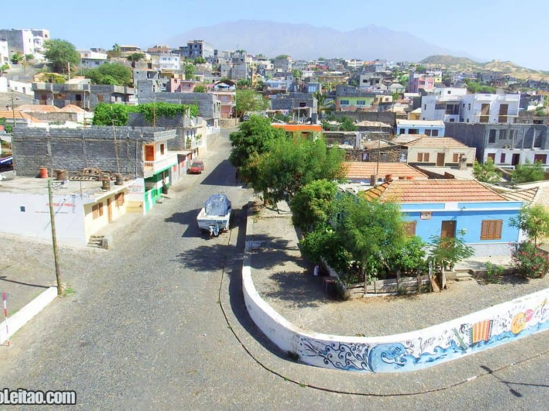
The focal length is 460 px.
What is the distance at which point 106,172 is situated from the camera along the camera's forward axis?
2773cm

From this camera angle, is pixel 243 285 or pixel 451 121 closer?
pixel 243 285

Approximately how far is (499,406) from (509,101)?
51448 mm

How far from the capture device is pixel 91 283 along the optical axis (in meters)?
17.9

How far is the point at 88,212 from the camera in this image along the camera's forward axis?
22186mm

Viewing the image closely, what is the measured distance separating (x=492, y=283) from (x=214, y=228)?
42.3 ft

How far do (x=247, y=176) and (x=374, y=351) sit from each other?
16.3m

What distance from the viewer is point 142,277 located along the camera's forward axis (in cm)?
1835

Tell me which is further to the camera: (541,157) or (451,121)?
(451,121)

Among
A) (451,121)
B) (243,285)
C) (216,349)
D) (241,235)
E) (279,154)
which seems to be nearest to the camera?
(216,349)

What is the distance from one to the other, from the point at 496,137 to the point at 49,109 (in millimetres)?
45993

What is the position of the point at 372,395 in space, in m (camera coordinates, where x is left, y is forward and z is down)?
(-2.37, 11.25, 4.61)

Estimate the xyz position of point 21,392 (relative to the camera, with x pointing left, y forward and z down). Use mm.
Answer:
(6174, 11332, 4582)

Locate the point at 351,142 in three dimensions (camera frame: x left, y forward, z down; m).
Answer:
(-6.28, 38.11, -5.15)

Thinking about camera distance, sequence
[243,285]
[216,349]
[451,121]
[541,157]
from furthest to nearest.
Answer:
[451,121], [541,157], [243,285], [216,349]

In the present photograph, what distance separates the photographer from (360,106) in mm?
78466

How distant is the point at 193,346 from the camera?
13.3 meters

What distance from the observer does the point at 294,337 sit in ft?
41.3

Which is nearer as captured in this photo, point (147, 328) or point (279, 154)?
point (147, 328)

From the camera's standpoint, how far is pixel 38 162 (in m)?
28.2

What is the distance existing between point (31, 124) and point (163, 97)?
14.4 meters

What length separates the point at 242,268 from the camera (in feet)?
61.3

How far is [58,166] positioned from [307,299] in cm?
1971
